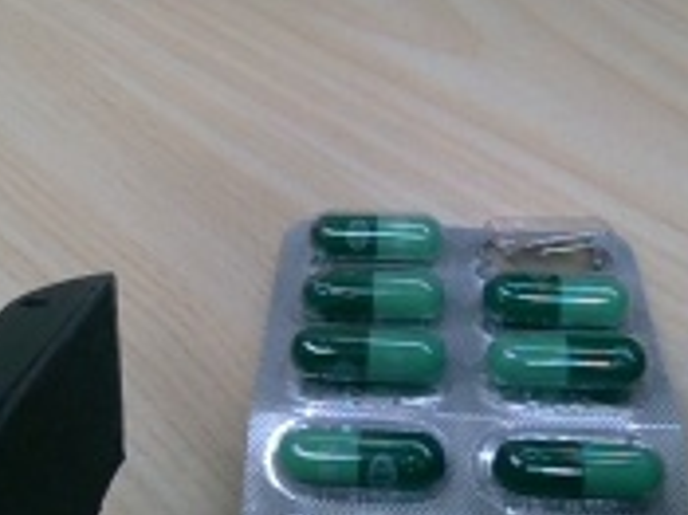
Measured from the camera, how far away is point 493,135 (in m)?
0.15

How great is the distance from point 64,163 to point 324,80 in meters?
0.05

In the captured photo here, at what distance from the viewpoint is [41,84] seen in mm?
164

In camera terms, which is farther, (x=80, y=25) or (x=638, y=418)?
(x=80, y=25)

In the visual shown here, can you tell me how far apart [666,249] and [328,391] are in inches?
2.46

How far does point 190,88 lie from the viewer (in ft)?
0.53

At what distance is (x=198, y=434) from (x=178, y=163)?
0.169 feet

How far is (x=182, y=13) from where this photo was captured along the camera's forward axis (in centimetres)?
17.3

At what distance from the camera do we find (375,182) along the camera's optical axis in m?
0.15

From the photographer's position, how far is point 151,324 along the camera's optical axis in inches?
5.36

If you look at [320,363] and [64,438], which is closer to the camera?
[64,438]

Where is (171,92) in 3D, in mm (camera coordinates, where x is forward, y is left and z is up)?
(162, 33, 31)

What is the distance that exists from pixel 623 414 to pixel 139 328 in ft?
0.24

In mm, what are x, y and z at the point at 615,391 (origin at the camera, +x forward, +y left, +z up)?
(117, -37, -18)

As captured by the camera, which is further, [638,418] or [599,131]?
[599,131]

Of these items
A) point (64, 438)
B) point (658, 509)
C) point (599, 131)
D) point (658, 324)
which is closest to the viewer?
point (64, 438)

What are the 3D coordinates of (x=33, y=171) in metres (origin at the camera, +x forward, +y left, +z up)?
(0.153, 0.056, 0.016)

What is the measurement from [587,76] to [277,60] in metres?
0.06

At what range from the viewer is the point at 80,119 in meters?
0.16

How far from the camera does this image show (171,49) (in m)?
0.17

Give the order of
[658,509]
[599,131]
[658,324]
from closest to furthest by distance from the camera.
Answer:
[658,509], [658,324], [599,131]

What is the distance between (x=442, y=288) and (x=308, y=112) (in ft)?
0.16

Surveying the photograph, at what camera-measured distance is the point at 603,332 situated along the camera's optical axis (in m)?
0.12
